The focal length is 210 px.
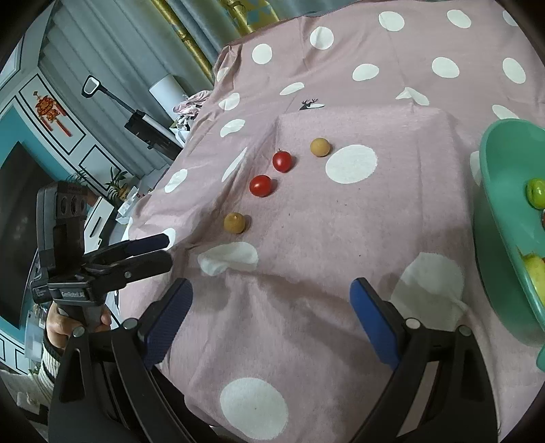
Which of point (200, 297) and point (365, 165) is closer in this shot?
point (200, 297)

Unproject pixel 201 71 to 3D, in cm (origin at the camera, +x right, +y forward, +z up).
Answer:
(-44.0, 96.2, 91.6)

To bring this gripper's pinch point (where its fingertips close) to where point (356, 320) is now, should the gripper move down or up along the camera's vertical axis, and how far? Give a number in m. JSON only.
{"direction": "down", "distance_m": 0.027}

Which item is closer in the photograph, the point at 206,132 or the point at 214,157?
the point at 214,157

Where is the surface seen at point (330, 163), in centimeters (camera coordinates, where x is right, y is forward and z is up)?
(7.4, 26.1, 7.7)

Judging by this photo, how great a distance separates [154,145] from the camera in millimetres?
1229

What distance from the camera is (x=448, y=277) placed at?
0.332ft

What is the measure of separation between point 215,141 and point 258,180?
265mm

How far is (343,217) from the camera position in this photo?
0.207 meters

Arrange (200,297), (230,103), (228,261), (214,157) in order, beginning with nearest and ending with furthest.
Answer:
(200,297), (228,261), (214,157), (230,103)

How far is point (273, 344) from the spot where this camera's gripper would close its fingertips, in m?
0.063

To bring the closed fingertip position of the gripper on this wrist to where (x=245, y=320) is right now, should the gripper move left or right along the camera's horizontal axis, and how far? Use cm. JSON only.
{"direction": "left", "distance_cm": 2.6}

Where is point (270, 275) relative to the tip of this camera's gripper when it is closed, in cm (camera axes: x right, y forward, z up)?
(-0.5, 7.3, -1.5)

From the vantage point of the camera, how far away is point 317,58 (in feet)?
1.389

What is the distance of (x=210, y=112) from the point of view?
570mm

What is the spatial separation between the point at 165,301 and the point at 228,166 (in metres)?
0.316

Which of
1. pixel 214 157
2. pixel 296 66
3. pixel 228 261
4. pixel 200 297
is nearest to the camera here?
pixel 200 297

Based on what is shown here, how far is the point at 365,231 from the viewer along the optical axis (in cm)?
18.5

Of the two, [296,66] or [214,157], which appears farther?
[296,66]

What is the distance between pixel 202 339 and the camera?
0.179m

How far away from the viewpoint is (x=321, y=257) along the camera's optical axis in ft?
0.637

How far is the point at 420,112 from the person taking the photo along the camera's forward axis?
200 mm

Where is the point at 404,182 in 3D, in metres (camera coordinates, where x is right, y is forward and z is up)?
(0.137, 0.187, 0.043)

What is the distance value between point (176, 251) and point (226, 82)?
575mm

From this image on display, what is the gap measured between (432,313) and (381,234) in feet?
0.298

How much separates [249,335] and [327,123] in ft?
0.974

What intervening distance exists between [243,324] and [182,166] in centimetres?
43.8
